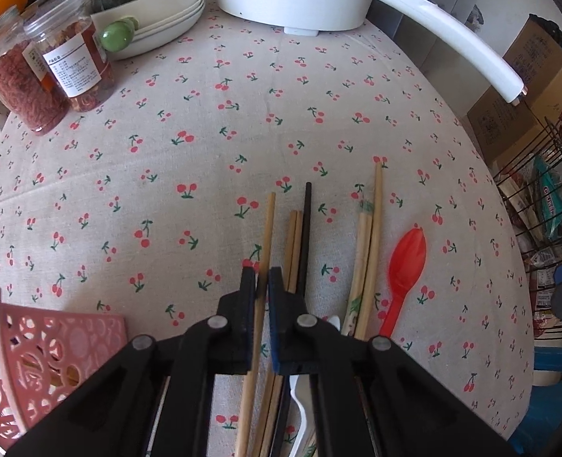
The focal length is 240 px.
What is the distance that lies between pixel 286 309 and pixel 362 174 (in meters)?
0.12

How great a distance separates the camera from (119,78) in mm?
174

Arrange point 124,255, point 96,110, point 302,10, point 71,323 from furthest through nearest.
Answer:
point 302,10 → point 96,110 → point 124,255 → point 71,323

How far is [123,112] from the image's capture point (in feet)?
0.53

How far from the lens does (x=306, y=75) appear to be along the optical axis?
0.652 feet

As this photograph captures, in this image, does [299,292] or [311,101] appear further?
[311,101]

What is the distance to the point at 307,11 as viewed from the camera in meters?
0.18

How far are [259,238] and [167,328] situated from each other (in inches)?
3.14

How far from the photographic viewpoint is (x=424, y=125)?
0.20 meters

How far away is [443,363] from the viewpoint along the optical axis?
0.13 m

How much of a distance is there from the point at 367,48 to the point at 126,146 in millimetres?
298

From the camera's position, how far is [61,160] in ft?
0.46

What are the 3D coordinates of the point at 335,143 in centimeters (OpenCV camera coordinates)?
(4.3, -6.5, 17.7)

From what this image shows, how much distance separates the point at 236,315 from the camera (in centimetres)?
8.6

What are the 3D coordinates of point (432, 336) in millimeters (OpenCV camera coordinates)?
(112, 80, 140)

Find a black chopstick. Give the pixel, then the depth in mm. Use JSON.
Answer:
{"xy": [306, 234], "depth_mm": 151}

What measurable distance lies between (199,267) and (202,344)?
74 mm

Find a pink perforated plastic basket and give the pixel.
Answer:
(35,355)

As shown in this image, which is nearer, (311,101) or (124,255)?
(124,255)
